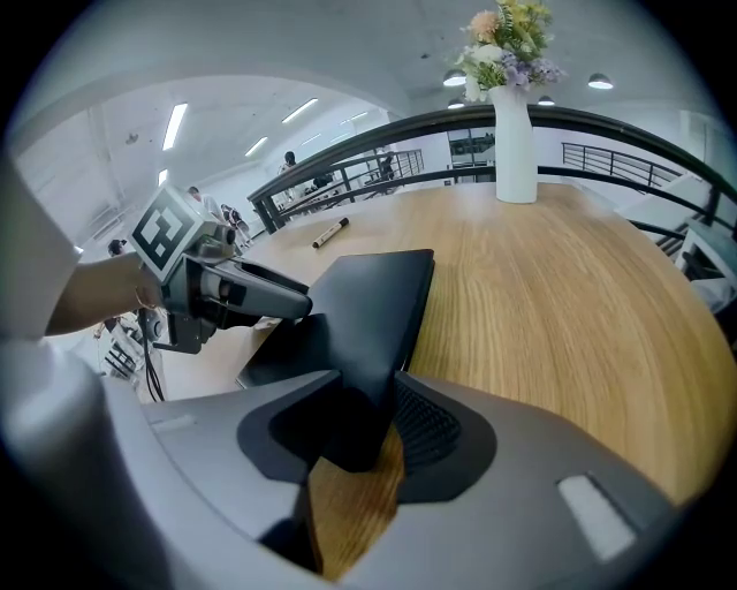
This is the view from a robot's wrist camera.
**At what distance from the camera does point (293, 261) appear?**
That's 374 millimetres.

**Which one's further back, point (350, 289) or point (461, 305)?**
Point (350, 289) is further away.

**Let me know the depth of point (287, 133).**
It's roughly 3752 millimetres from the lens.

